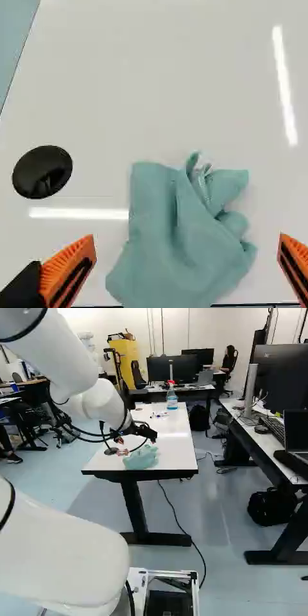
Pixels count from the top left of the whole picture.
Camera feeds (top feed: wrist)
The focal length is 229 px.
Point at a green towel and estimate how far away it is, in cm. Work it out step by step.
Position in the image: (184, 243)
Edges: (128, 227), (254, 256)
Apparent size = √((254 − 128)² + (256 − 227)²) = 129 px
True size ≈ 15.4 cm
Depth = focal length × true size / apparent size = 229 × 15.4 / 129 = 27.3 cm
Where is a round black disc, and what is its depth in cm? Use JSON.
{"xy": [41, 172], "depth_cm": 34.0}
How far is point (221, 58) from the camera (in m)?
0.426
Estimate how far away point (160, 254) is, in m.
0.254
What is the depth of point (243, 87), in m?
0.400
